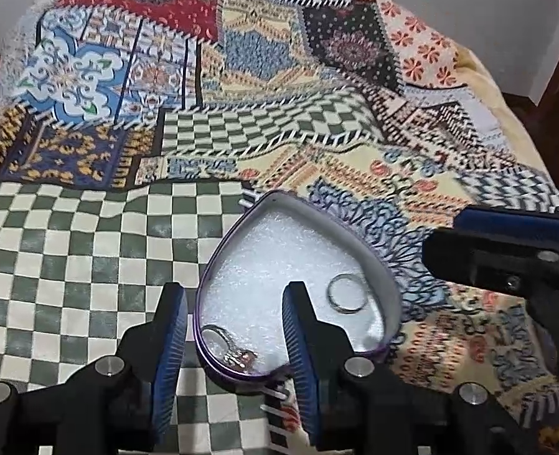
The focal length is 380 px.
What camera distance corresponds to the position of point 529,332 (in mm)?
199

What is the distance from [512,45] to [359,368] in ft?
6.925

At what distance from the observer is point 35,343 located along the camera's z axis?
0.158m

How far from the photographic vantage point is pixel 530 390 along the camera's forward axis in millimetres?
165

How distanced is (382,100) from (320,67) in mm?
112

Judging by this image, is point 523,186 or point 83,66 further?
point 83,66

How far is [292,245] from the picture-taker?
207 mm

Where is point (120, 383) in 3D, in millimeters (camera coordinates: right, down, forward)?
(-33, 34, 71)

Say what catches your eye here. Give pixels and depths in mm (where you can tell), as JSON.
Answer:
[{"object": "plain silver band", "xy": [346, 292]}, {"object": "stone-set ring", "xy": [231, 349]}, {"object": "heart-shaped box", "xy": [360, 258], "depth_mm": 204}, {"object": "bed", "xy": [37, 270], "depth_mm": 176}]

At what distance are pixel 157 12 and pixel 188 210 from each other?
375 mm

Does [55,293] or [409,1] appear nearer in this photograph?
[55,293]

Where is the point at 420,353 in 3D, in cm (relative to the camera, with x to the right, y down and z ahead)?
(7.4, 6.6, 18.2)

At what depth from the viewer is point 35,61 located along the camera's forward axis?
308 millimetres

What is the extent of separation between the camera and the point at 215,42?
481mm

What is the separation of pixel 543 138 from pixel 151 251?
2175 mm

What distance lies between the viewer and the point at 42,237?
18.5 cm

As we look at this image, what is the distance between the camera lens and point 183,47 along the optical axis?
0.437 meters

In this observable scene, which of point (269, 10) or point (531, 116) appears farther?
point (531, 116)
